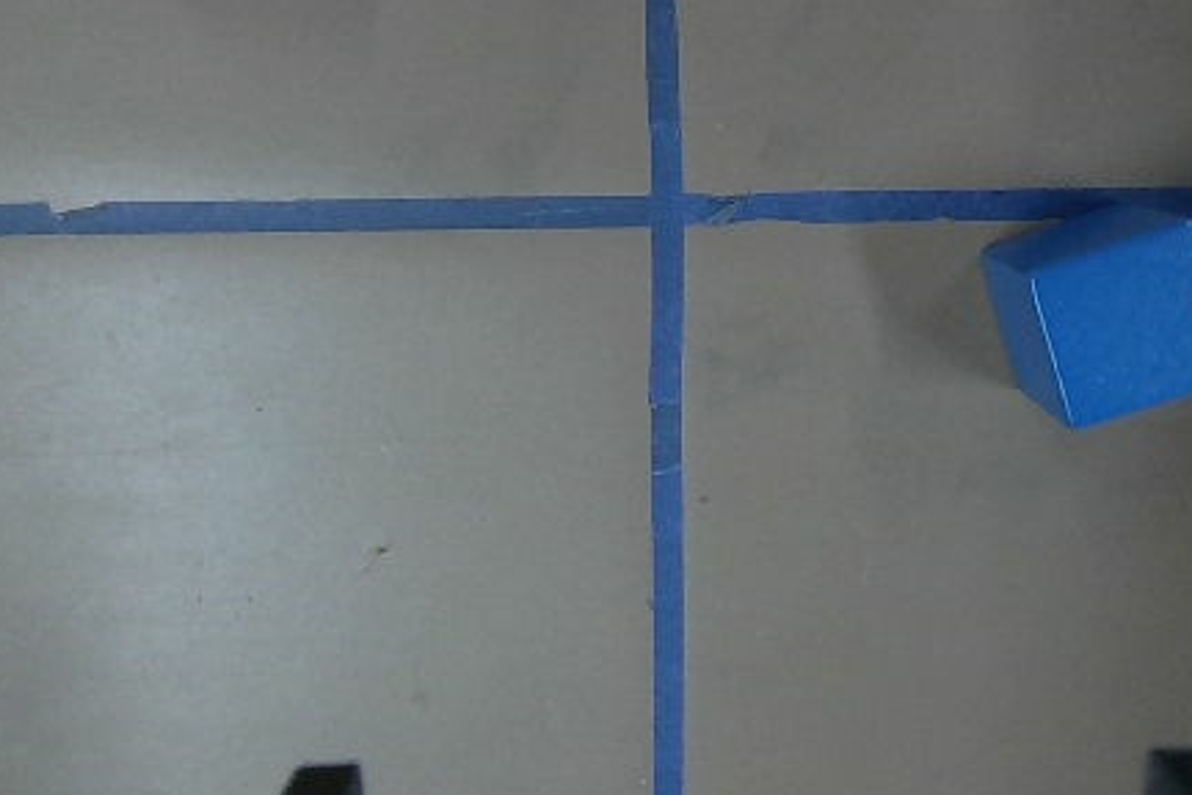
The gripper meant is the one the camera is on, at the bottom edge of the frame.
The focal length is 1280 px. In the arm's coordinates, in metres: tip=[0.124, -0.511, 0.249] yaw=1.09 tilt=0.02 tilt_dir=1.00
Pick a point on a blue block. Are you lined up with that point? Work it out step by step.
Blue block: at (1102, 296)
Going straight down, the gripper lands at: (673, 415)
Error right in the picture ~ 0.117 m
Error up in the picture ~ 0.040 m
Picture right, in the arm's axes = (cos(yaw), sin(yaw)) = (cos(1.09), sin(1.09)) = (0.462, 0.887)
Picture up, in the arm's axes = (-sin(yaw), cos(yaw)) = (-0.887, 0.462)
Move = error right * picture right + error up * picture up = 0.117 * (0.462, 0.887) + 0.040 * (-0.887, 0.462) = (0.019, 0.122) m
New position = tip + move = (0.124, -0.511) + (0.019, 0.122) = (0.143, -0.389) m
Length of the move = sqrt(0.019**2 + 0.122**2) = 0.123 m
Lined up (within 0.02 m)? 0.123 >= 0.02, so no
